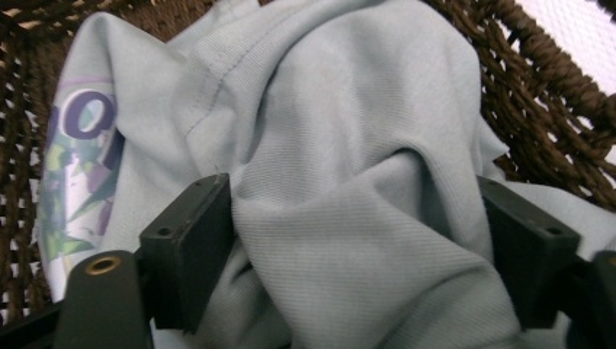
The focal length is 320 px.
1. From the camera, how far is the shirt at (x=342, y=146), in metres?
0.083
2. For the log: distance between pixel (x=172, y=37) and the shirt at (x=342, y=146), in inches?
7.3
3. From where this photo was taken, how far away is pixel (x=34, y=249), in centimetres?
17.0
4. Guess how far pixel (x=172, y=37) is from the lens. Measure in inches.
8.4
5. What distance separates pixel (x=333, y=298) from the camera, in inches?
2.7
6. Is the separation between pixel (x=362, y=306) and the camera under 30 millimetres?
no
